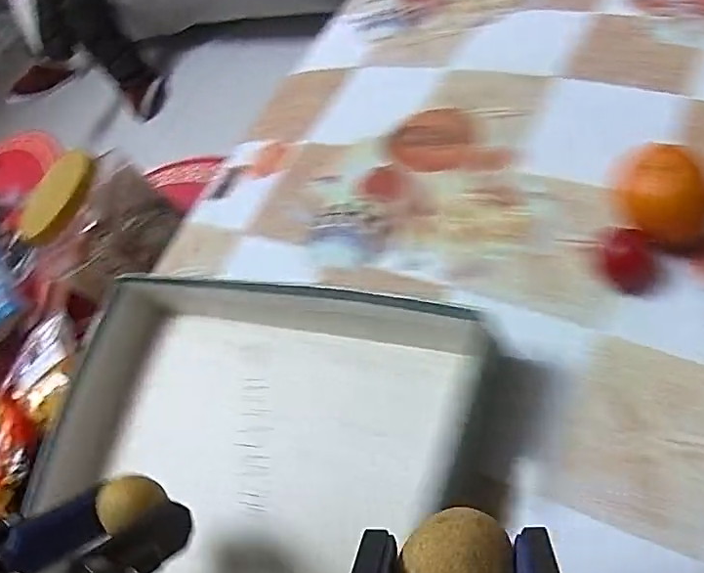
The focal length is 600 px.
greater camera distance (the point at (325, 5), the point at (574, 547)): point at (325, 5)
farther item, the point at (74, 200) vs the point at (430, 366): point at (74, 200)
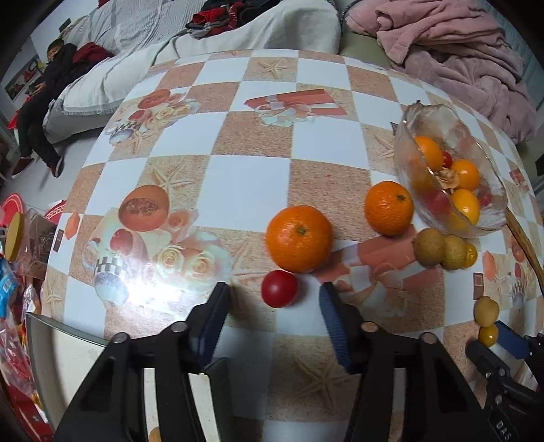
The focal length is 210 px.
greater camera distance (the point at (93, 228), the point at (113, 163)): point at (113, 163)
farther item, the point at (367, 332) vs the point at (410, 100): point at (410, 100)
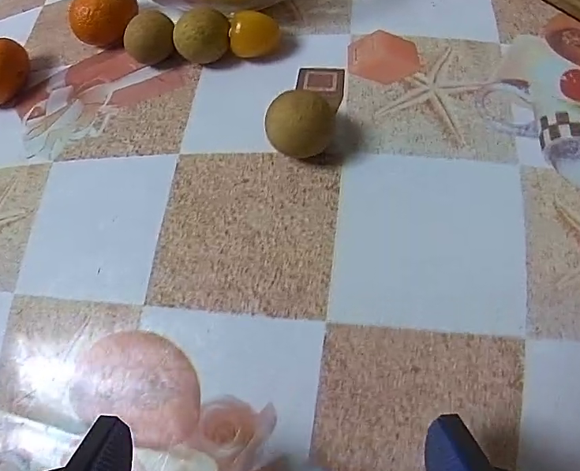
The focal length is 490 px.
farther item, the point at (12, 186) vs the point at (352, 210): point at (12, 186)
